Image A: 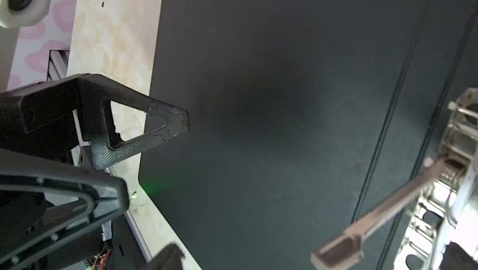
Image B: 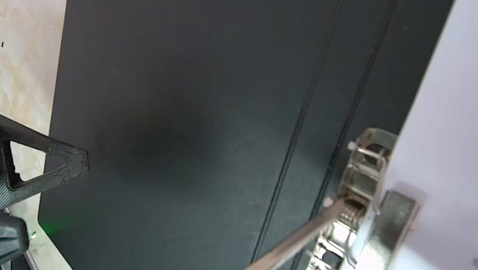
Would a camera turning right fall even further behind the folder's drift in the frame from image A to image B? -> yes
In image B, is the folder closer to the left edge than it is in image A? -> yes
